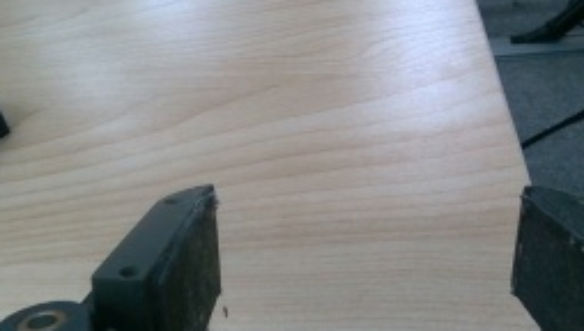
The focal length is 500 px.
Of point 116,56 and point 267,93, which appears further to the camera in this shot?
point 116,56

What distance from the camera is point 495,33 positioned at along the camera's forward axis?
4.249 feet

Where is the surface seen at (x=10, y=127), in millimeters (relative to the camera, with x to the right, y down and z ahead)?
(-123, -16, 230)

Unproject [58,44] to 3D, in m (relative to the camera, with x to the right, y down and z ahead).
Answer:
(-0.124, -0.064, 0.279)

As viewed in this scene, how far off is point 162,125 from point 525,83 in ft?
3.64

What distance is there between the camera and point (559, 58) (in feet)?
3.82

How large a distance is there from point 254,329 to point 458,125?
0.325ft

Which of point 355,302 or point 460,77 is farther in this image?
point 460,77

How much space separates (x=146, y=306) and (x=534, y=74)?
1.25 m

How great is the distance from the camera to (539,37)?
1215 mm

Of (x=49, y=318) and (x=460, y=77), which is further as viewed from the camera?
(x=460, y=77)

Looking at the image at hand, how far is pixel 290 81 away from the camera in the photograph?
0.21 meters

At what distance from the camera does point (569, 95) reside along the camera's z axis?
1072 millimetres

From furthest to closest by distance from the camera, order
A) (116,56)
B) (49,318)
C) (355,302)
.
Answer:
(116,56) > (355,302) > (49,318)

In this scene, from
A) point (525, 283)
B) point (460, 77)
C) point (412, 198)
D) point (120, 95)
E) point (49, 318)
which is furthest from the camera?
point (120, 95)

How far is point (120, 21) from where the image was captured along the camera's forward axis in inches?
11.21

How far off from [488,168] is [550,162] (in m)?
0.92

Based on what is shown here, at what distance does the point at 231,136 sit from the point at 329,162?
0.142ft

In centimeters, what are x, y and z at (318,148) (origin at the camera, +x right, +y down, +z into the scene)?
(1.0, -0.6, 18.1)

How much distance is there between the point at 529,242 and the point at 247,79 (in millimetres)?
155

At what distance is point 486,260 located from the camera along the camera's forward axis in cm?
13.4

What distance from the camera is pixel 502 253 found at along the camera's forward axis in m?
0.13

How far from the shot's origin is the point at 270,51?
0.23 m
